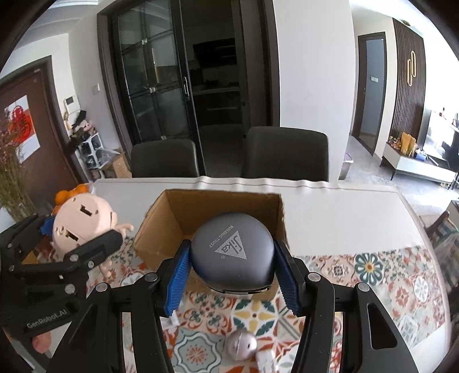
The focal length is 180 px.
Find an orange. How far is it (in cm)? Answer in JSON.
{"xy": [82, 188], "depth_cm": 55.6}
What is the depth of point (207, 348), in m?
0.233
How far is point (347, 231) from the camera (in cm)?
39.9
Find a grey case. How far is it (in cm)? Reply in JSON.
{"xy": [231, 248], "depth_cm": 9.9}
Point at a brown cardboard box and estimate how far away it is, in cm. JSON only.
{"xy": [179, 211], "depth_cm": 37.5}
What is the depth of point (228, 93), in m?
2.806
